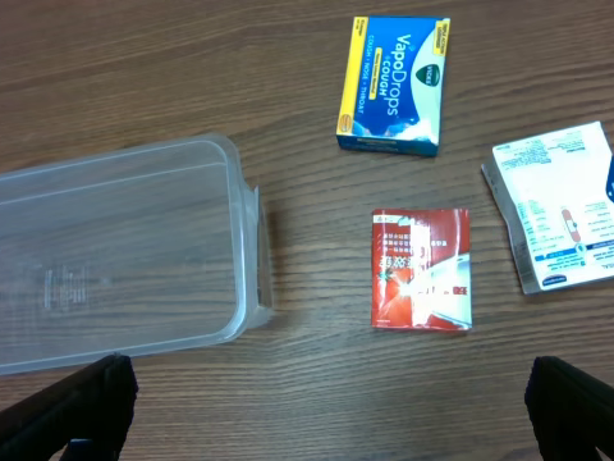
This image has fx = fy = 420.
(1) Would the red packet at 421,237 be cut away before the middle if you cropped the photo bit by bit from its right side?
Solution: Yes
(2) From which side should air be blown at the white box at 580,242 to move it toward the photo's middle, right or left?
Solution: Right
